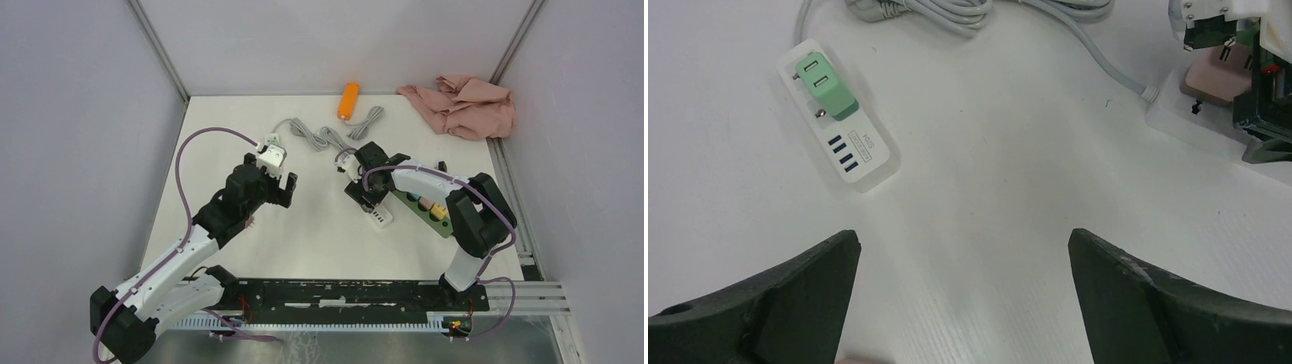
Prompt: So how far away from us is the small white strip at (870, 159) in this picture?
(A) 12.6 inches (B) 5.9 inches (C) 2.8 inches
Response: (A) 12.6 inches

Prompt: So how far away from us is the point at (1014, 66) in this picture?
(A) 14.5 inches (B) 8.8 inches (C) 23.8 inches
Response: (A) 14.5 inches

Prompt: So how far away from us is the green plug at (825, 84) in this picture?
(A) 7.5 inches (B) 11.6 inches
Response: (B) 11.6 inches

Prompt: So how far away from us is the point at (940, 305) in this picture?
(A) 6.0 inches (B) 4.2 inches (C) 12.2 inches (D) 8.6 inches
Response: (C) 12.2 inches

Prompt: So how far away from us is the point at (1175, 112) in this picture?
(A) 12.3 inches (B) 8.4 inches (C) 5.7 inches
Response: (A) 12.3 inches

